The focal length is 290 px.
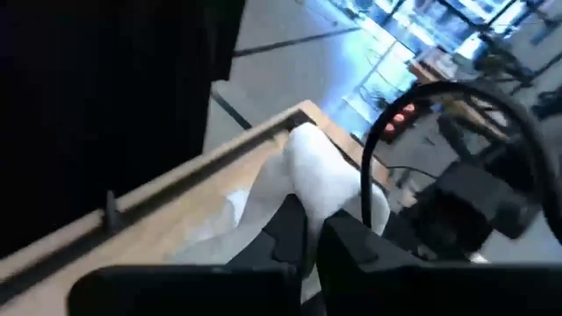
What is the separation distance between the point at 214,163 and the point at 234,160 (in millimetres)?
47

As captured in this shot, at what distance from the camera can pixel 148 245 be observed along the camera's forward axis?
0.399 m

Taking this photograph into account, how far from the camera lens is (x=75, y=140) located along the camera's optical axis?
0.333 meters

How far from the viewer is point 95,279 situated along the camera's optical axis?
0.113 feet

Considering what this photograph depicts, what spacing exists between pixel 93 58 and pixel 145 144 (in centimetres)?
14.4

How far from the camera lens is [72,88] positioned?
0.294 metres

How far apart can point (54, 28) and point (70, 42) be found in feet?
0.053

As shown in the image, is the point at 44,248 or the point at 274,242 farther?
the point at 44,248

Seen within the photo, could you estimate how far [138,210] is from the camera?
417 mm

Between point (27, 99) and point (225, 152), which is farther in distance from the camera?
point (225, 152)

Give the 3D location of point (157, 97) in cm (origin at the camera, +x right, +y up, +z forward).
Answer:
(-16.5, 8.2, 37.2)

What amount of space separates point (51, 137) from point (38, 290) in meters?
0.172

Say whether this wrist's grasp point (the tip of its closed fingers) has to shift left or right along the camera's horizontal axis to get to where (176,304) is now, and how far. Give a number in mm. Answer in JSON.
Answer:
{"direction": "left", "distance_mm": 24}

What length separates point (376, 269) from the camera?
0.176 ft

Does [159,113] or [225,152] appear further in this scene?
[225,152]

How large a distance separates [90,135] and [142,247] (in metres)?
0.165

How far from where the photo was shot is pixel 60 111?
300 millimetres

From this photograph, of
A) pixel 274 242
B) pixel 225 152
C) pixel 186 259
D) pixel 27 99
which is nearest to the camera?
pixel 274 242

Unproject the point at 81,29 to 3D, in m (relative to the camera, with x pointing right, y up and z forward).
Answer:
(-0.192, 0.124, 0.267)

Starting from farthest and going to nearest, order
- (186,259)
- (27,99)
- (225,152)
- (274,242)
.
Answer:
(225,152)
(186,259)
(27,99)
(274,242)

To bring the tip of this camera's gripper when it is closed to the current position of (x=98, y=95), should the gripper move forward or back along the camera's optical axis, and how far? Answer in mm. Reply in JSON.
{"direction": "forward", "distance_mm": 207}

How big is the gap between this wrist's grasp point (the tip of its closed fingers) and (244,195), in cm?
43.5

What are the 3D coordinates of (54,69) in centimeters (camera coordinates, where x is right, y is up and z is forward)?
(-22.2, 8.8, 27.4)

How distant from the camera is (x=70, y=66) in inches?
11.06

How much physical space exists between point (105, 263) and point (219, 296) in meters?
0.409

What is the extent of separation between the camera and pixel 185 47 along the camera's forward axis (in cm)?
34.9

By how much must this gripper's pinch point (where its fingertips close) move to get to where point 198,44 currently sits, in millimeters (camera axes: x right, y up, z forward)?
(-118, 166, 249)
